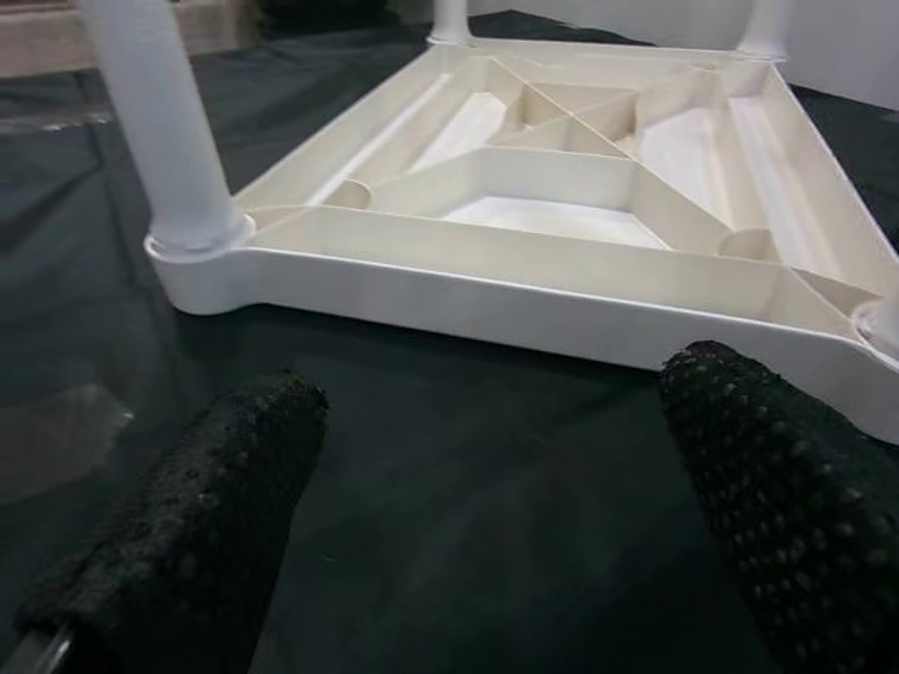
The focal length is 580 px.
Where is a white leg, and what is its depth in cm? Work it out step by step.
Location: (138, 48)
Edge pixels: (124, 132), (201, 108)
Size in pixels = √((201 - 124)² + (132 - 108)²) = 81 px
Physical size ≈ 3.0 cm
Distance from the camera = focal length × physical size / size in pixels = 580 × 3.0 / 81 = 21.5 cm
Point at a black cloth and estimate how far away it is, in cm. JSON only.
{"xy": [500, 516], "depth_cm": 18.5}
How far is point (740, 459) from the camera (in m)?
0.076
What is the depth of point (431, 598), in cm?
16.5
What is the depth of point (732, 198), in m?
0.342
